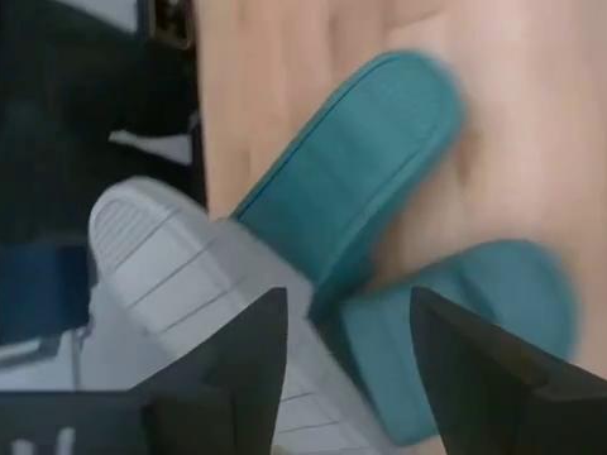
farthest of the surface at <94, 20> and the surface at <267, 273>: surface at <94, 20>
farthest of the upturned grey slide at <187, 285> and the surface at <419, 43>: surface at <419, 43>
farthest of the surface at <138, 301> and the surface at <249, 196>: surface at <249, 196>
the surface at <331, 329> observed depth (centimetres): 25.5
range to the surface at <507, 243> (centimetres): 24.2
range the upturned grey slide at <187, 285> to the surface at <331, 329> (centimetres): 9.2
